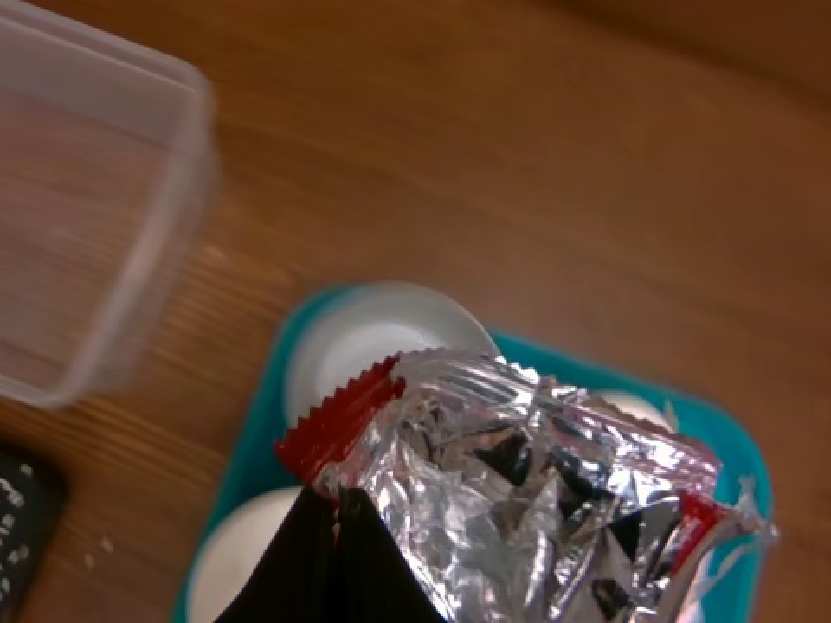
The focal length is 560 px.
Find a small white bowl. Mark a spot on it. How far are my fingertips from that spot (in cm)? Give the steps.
Where the fingertips would meet: at (331, 512), depth ≈ 9.5 cm
Small white bowl: at (393, 317), depth ≈ 35.4 cm
Ahead = object depth - fingertip depth = 35.4 - 9.5 = 25.9 cm
Right of the fingertips ≈ 3.7 cm
Down from the fingertips ≈ -3.1 cm
Straight-line distance = √(ahead² + right² + down²) = √(25.9² + 3.7² + (-3.1)²) = 26.3 cm
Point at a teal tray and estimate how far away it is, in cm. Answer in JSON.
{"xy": [255, 476], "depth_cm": 33.9}
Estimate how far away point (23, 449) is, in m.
0.347
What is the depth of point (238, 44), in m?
0.394
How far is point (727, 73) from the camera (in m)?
0.391
